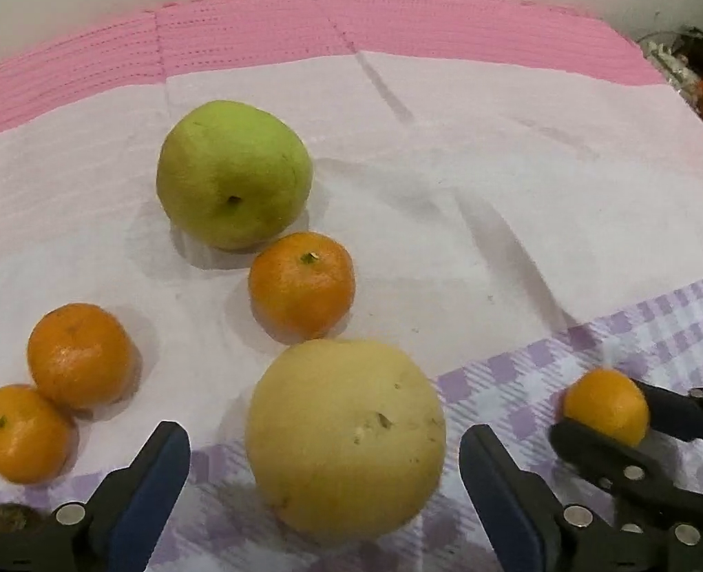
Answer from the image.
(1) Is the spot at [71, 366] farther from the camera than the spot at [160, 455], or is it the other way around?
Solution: It's the spot at [71, 366].
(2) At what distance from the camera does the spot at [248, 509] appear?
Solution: I'd say 13.3cm.
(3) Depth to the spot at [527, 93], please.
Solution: Estimated at 31.4cm.
